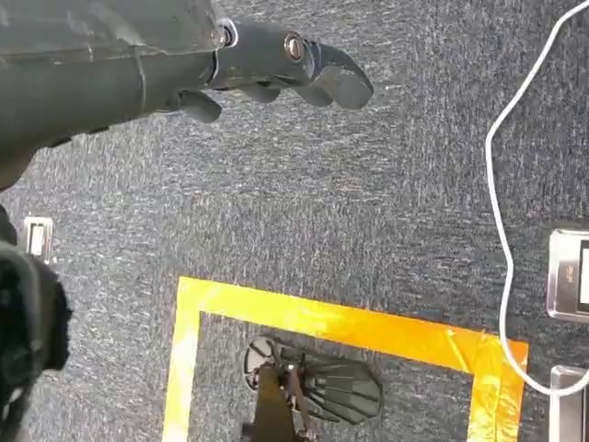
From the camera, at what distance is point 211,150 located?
75.0cm

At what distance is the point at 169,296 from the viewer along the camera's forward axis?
0.777m

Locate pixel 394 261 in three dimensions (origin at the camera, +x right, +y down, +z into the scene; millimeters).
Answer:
(149, 61, 597)

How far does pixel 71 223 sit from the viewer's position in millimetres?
915

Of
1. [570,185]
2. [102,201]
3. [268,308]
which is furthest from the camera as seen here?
[102,201]

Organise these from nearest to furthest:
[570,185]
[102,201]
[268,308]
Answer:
[570,185] < [268,308] < [102,201]

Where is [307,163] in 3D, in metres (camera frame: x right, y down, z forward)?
(0.021, -0.097, 0.667)

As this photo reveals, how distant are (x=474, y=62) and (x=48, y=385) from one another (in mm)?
1122

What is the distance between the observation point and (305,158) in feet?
2.197

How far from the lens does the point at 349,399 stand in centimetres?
59.4

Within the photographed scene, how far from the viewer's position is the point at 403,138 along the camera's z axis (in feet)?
1.984

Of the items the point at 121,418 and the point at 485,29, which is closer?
the point at 485,29

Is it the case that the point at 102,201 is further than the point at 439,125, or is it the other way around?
the point at 102,201

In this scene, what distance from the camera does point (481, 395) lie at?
0.537 m

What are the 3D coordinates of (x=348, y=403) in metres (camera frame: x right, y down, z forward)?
(0.080, 0.276, 0.595)

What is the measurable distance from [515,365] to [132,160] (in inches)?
30.52

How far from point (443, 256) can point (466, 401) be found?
199mm

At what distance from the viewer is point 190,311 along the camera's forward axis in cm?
75.5

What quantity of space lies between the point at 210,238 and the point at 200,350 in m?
0.215

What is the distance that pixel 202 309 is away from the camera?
2.442 feet

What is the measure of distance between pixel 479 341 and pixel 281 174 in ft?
1.295

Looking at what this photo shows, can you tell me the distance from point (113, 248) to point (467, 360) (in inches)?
28.21

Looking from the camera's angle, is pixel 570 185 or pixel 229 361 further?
pixel 229 361
